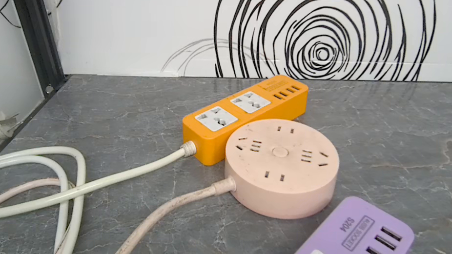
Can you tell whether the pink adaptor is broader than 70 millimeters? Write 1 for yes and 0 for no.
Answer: 1
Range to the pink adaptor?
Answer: roughly 289 millimeters
